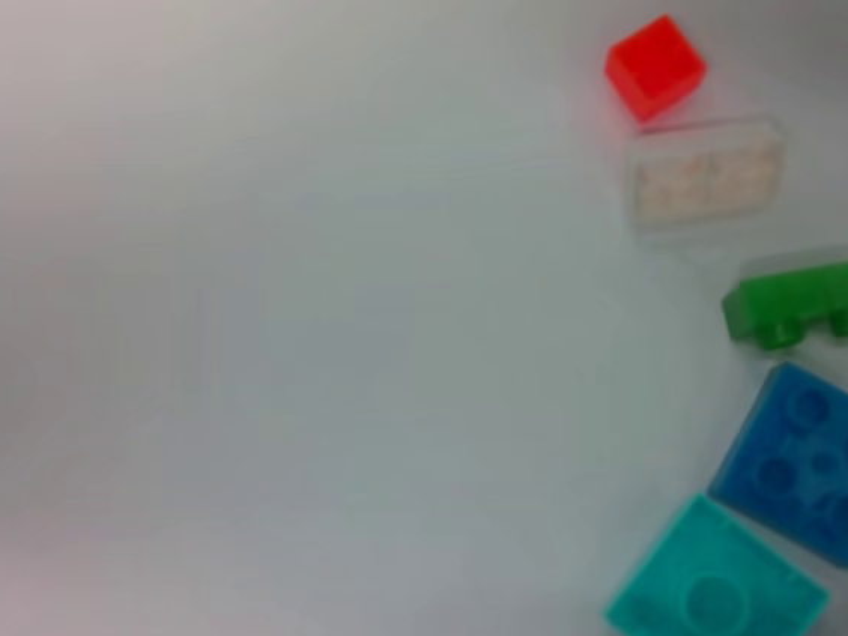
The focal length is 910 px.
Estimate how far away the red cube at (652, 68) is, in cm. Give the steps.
True size ≈ 1.8 cm
Edges: (628, 37), (679, 102)
Size in the image = √((679 − 628)² + (102 − 37)²) = 83 px
Depth = focal length × true size / size in the image = 910 × 1.8 / 83 = 19.7 cm
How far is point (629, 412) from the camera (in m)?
0.196
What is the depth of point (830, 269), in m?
0.191
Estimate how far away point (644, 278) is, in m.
0.202
